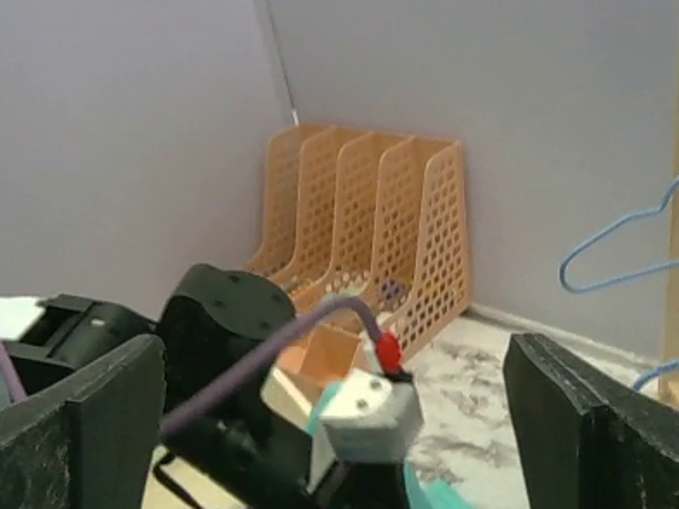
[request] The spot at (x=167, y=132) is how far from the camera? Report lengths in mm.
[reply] Roughly 1026 mm
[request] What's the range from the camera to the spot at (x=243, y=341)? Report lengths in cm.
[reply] Roughly 36.3 cm
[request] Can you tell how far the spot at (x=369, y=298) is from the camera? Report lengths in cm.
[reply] Roughly 103.5 cm
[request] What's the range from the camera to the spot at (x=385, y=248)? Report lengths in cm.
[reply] Roughly 103.8 cm
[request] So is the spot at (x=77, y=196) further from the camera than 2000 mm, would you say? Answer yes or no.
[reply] No
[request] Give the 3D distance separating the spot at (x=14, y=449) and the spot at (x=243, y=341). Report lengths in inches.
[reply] Roughly 10.9 in
